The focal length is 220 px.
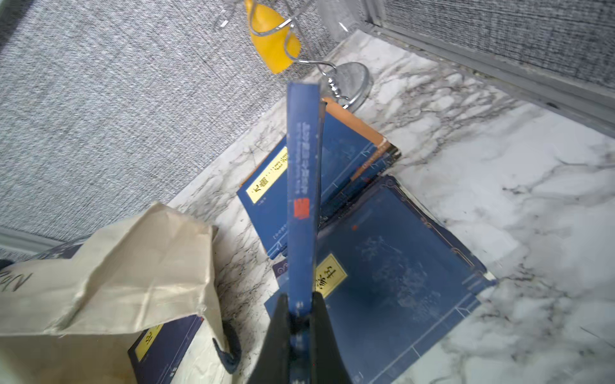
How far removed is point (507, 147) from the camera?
255mm

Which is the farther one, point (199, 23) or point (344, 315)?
point (199, 23)

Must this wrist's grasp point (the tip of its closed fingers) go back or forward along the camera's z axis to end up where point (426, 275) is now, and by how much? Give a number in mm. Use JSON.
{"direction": "forward", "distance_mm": 119}

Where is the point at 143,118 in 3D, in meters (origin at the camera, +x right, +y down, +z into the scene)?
(-0.407, -0.167, 0.558)

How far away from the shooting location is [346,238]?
10.57 inches

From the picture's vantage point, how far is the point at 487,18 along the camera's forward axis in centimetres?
32.6

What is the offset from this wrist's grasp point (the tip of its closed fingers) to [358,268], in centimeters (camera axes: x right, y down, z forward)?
(6.6, 3.7, 15.4)

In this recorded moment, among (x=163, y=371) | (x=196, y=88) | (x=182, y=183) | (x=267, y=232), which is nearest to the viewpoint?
(x=267, y=232)

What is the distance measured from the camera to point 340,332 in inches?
9.20

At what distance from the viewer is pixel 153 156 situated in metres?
0.62

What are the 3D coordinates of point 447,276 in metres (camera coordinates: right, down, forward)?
(0.140, 0.079, 0.204)

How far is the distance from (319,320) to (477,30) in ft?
1.56

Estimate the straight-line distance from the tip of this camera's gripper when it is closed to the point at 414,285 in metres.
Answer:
0.17

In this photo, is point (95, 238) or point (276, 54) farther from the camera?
point (276, 54)

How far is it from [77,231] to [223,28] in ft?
2.49

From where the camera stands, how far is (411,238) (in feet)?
0.78

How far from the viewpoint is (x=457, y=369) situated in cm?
19.1

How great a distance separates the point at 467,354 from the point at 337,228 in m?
0.16

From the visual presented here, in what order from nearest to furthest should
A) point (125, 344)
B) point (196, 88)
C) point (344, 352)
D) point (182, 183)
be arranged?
point (344, 352)
point (125, 344)
point (196, 88)
point (182, 183)

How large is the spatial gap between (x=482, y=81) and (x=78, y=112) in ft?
2.71

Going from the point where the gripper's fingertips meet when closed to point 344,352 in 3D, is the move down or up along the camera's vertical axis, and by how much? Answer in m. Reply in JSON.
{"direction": "down", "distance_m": 0.109}

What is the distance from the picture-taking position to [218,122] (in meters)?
0.61

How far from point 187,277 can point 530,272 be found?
394mm

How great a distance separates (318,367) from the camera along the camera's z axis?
0.06 metres

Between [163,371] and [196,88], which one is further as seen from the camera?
[196,88]

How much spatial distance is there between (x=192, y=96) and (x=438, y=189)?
577 millimetres

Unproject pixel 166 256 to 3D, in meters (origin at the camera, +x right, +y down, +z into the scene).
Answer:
(-0.212, 0.102, 0.341)
